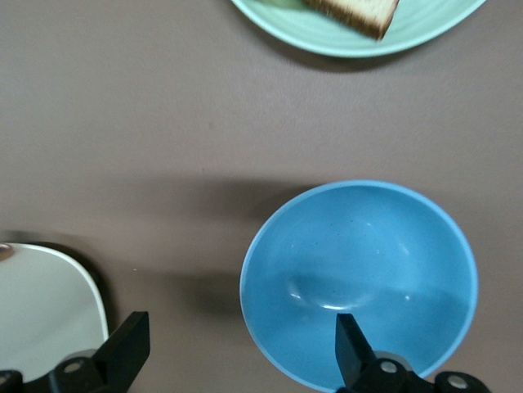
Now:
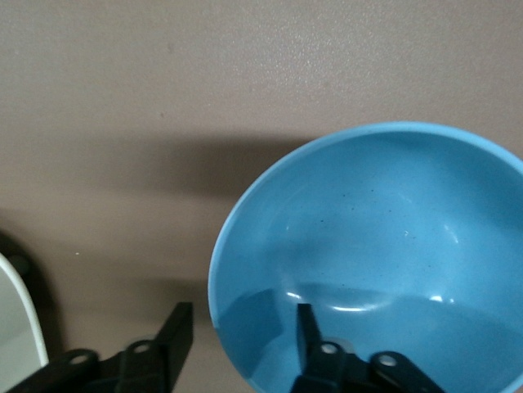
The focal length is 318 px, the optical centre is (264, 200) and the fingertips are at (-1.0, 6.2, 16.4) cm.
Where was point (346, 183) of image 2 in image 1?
[333, 217]
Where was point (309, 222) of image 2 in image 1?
[307, 243]
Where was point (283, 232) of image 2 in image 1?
[289, 250]
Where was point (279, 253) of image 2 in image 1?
[286, 265]
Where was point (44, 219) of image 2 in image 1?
[112, 244]
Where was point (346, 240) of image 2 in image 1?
[334, 256]
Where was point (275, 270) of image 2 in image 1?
[283, 278]
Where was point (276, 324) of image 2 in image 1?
[285, 316]
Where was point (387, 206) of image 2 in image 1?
[363, 232]
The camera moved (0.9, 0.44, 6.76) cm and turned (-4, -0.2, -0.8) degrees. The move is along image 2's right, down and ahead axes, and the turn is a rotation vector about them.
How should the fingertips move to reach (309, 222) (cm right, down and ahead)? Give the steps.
Same point in image 1: (307, 243)
Lens distortion: small
With the camera's turn undone = (307, 243) rotated by (4, 0.2, 0.8) degrees = (307, 221)
Parallax in x = 307 - 309 = -2 px, too small to triangulate
Depth by eye ~ 16.1 cm
Right of the camera = (x - centre x) * depth / focal length = (309 - 264) * 16.1 / 318 = 2.3 cm
Down from the camera = (y - centre y) * depth / focal length = (222 - 200) * 16.1 / 318 = 1.1 cm
Offset = (right, down, depth) - fingertips = (2.3, 1.1, 16.1) - (-1.0, 6.2, 16.4) = (3.3, -5.1, -0.3) cm
Between the fingers? no
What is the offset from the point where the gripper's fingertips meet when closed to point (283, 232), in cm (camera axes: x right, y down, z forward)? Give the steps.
Same point in image 1: (289, 250)
Lens distortion: small
With the camera's turn undone = (289, 250) rotated by (4, 0.2, 0.8) degrees = (289, 228)
Parallax in x = 289 - 283 = 6 px, too small to triangulate
Depth by eye ~ 16.3 cm
Right of the camera = (x - centre x) * depth / focal length = (283 - 264) * 16.3 / 318 = 1.0 cm
Down from the camera = (y - centre y) * depth / focal length = (232 - 200) * 16.3 / 318 = 1.6 cm
Offset = (right, down, depth) - fingertips = (1.0, 1.6, 16.3) - (-1.0, 6.2, 16.4) = (2.0, -4.6, -0.1) cm
Between the fingers? no
